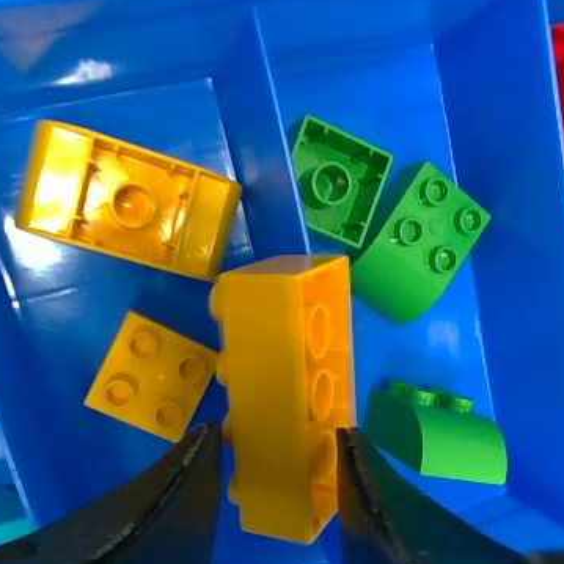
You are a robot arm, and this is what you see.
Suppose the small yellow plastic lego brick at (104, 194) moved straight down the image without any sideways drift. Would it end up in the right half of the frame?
No

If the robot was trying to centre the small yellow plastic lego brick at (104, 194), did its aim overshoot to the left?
No

